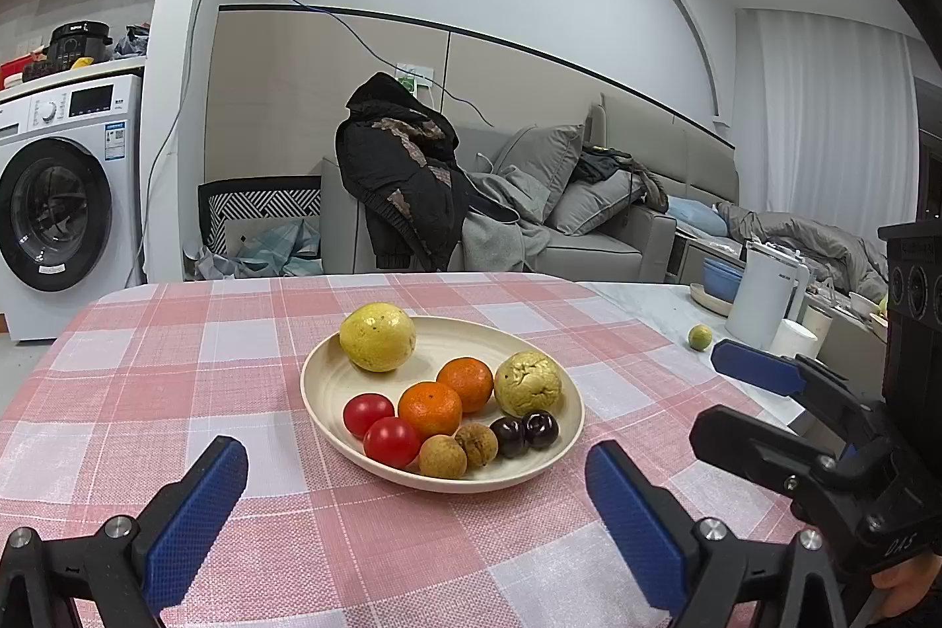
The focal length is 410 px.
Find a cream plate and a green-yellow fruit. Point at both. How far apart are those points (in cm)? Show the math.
Cream plate: at (332, 377), depth ≈ 29.2 cm
Green-yellow fruit: at (376, 336), depth ≈ 28.4 cm
Offset across the image ≈ 4.6 cm
Depth offset = 29.2 − 28.4 = 0.8 cm
Total distance = √(offset across the image² + depth offset²) = √(4.6² + 0.8²) = 4.7 cm
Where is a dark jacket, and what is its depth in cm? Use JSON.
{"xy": [394, 148], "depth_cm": 95.4}
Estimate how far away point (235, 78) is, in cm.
128.2
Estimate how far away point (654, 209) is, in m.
1.391
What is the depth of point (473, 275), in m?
0.567
